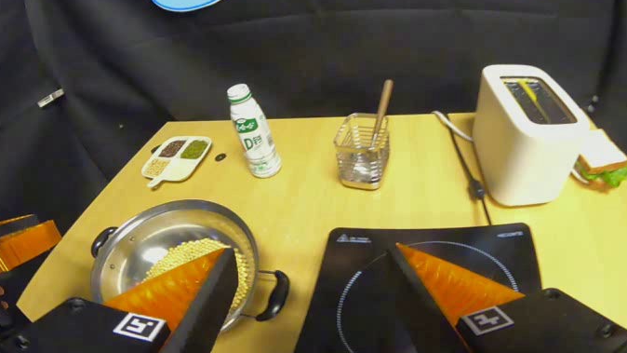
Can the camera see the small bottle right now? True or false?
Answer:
True.
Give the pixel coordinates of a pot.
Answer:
(x=142, y=242)
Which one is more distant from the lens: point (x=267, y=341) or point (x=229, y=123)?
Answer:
Point (x=229, y=123).
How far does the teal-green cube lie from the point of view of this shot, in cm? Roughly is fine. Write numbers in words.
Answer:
Not in frame.
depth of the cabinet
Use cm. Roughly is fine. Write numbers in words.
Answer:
Not in frame.
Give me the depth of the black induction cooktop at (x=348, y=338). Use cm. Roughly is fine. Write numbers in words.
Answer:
Twenty-nine centimetres.
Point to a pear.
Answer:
Not in frame.
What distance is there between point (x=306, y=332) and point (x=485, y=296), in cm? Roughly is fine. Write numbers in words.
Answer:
Twenty-seven centimetres.
